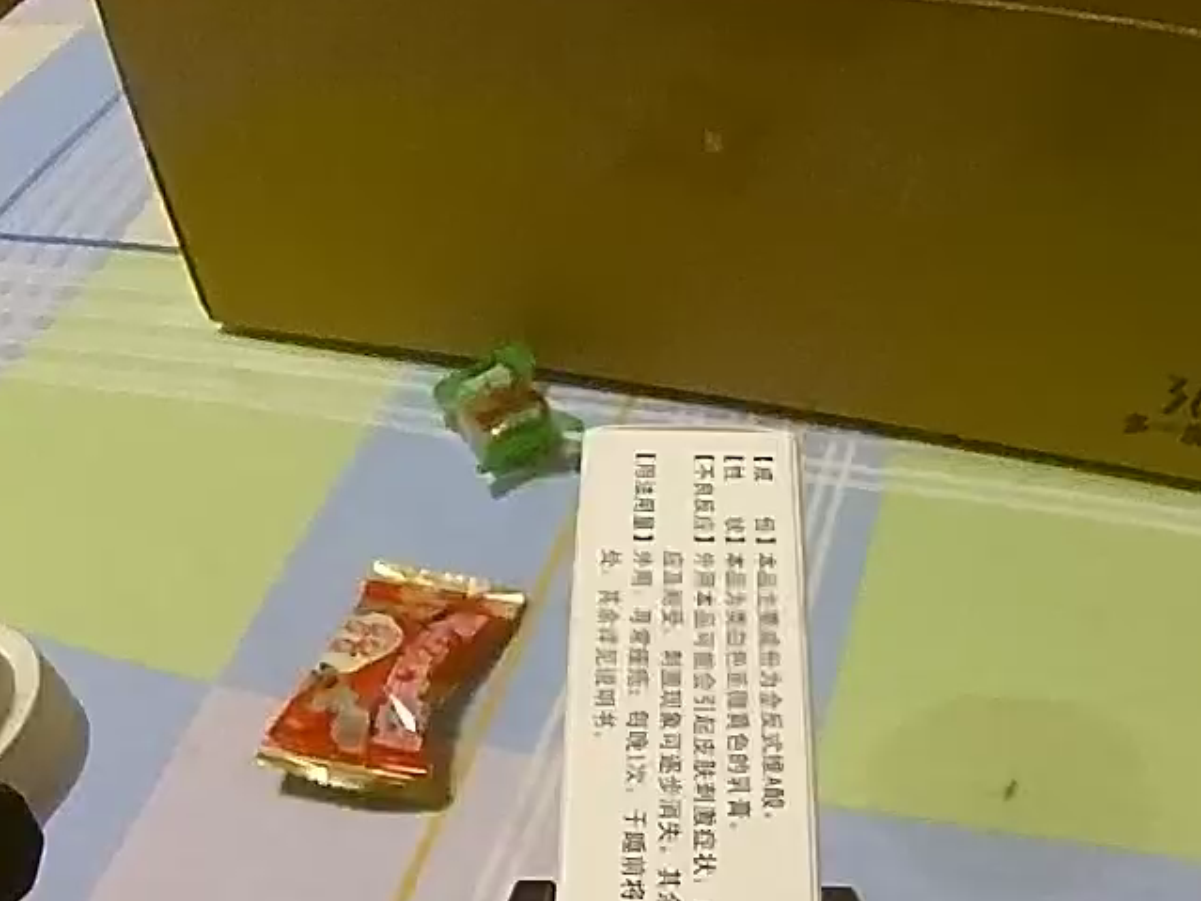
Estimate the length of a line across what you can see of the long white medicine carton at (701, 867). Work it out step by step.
True size: about 2.3 cm
Endpoints: (559, 867), (818, 867)
Apparent size = 818 - 559 = 259 px
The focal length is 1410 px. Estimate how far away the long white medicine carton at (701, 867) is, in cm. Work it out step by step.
Distance from the camera = focal length * true size / apparent size = 1410 * 2.3 / 259 = 12.5 cm
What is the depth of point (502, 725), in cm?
32.5
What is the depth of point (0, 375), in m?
0.44
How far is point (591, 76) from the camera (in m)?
0.32
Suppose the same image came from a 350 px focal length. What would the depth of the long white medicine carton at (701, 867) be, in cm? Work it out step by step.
Distance from the camera = focal length * true size / apparent size = 350 * 2.3 / 259 = 3.1 cm
